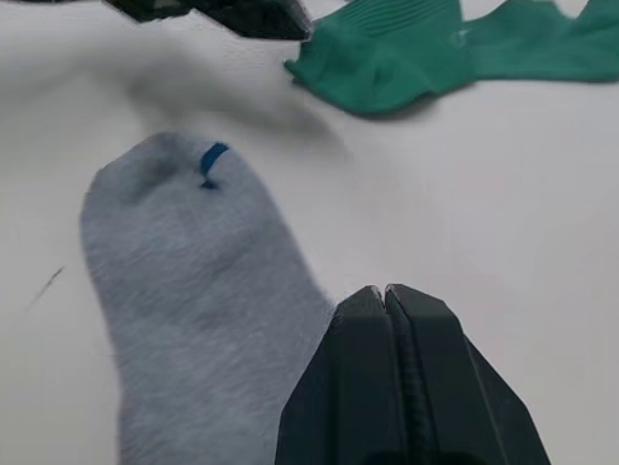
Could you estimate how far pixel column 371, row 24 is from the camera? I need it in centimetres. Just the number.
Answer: 29.4
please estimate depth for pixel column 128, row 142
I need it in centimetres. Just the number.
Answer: 26.3
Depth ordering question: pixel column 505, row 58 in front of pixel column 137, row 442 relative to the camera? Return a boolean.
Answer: false
